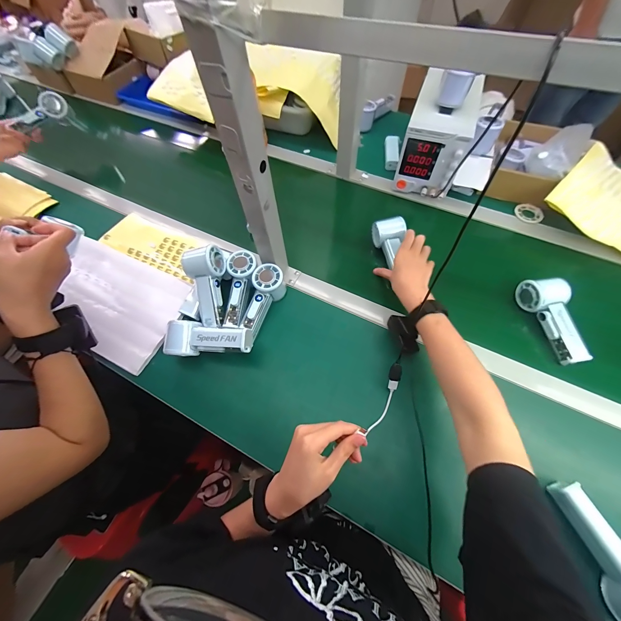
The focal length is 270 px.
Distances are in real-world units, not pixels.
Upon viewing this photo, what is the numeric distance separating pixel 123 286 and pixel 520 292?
804 millimetres

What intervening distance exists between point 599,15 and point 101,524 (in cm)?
209.1

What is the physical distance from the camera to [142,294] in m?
0.582

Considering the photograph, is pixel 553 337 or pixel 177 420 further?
pixel 177 420

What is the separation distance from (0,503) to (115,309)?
1.125 ft

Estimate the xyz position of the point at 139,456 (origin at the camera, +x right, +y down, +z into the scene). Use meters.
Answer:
(-0.369, 0.315, 0.589)

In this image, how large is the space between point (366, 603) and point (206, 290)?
46.4cm

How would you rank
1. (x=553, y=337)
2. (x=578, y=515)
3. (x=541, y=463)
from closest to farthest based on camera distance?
1. (x=578, y=515)
2. (x=541, y=463)
3. (x=553, y=337)

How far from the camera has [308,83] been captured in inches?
28.73

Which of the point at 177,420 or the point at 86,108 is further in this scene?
the point at 86,108

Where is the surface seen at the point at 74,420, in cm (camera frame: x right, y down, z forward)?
(-32.6, 15.1, 37.6)

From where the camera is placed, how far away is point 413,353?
45.0cm

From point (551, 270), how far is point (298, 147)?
75.5cm

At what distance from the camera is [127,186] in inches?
38.01

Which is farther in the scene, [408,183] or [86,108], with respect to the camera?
[86,108]

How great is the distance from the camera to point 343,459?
0.306 meters

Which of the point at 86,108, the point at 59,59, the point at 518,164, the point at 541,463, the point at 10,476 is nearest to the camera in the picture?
the point at 10,476

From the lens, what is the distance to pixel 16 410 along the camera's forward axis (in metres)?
0.354

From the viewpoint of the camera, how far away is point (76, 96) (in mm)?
1048

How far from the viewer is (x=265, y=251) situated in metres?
0.504

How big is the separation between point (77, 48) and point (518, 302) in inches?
60.79

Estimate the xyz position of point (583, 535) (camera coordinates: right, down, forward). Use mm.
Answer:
(346, 285, 346)

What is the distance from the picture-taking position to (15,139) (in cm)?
73.4
